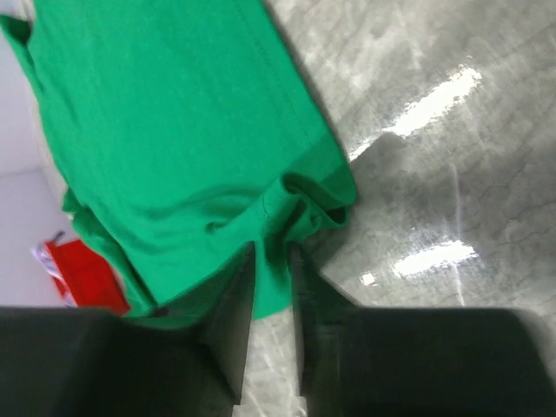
camera depth of the spot at (311,301):
83 mm
straight-line distance the spot at (415,215) to the spot at (311,301):
79 mm
the spot at (428,50) depth estimate:
117 mm
depth margin the spot at (177,130) over the spot at (244,188):
38 mm
